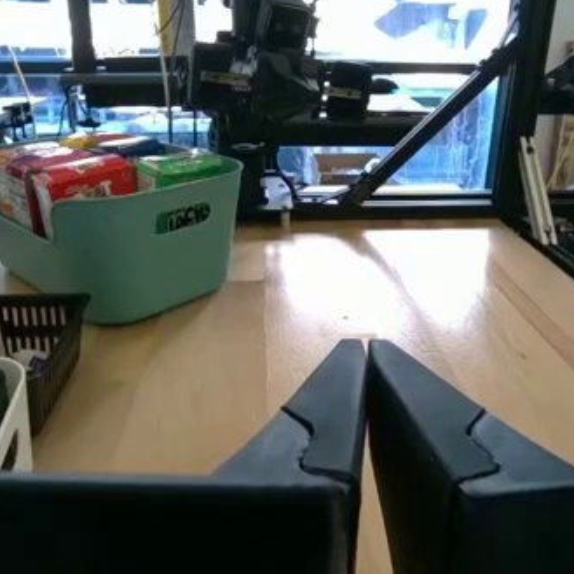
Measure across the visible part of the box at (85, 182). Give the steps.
Real size ≈ 8.3 cm
Edges: (38, 207), (126, 161)
Size in pixels = √((126 - 38)² + (207 - 161)²) = 99 px
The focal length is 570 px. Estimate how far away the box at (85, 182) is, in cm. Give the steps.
Distance = focal length × real size / size in pixels = 570 × 8.3 / 99 = 47.8 cm
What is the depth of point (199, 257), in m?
0.516
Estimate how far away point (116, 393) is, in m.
0.394
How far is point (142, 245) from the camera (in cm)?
46.2
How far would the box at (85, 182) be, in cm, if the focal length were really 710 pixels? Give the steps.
Distance = focal length × real size / size in pixels = 710 × 8.3 / 99 = 59.5 cm
